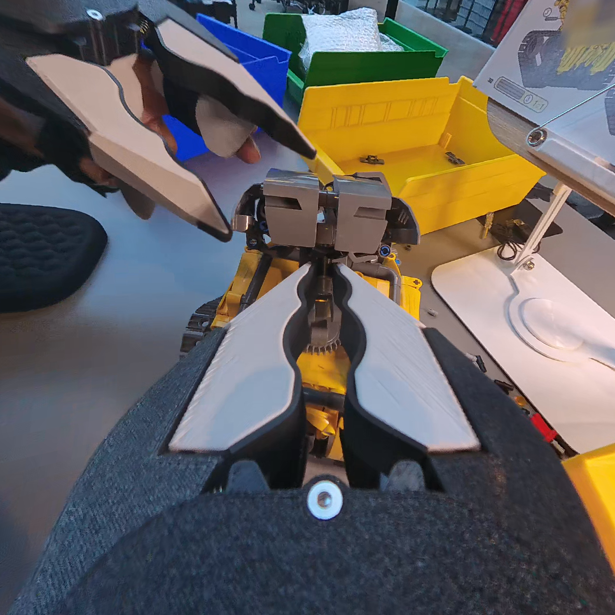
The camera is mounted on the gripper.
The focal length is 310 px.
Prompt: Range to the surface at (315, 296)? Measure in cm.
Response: 15.1 cm from the camera.

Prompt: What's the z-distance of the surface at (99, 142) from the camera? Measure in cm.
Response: Somewhere near 13.2 cm.

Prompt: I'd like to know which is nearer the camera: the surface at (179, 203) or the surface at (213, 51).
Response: Should be the surface at (179, 203).

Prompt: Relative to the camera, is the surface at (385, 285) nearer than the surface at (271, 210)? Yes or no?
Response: no

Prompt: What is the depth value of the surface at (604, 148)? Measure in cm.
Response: Depth: 18.7 cm.

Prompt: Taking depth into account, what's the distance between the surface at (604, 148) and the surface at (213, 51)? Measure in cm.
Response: approx 25.0 cm

